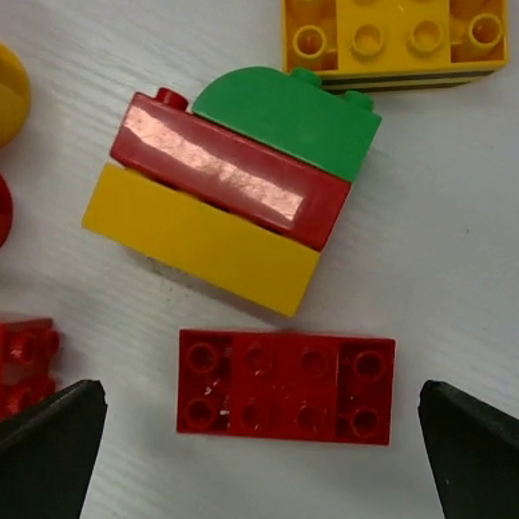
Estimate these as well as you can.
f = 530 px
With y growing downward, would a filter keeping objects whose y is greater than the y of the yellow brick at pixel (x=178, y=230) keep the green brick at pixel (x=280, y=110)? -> No.
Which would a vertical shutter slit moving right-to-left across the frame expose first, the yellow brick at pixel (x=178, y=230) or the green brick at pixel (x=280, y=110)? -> The green brick.
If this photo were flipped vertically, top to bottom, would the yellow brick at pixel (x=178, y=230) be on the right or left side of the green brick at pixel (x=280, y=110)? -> Left.
